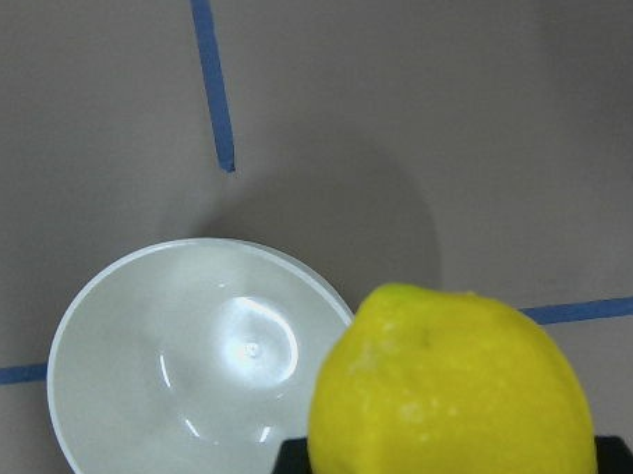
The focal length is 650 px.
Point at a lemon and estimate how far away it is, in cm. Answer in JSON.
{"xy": [451, 442], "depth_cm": 12.7}
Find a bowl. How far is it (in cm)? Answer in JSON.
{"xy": [187, 353], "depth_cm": 35.9}
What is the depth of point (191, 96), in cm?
33.6
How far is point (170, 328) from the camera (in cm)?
35.2
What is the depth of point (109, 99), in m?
0.339
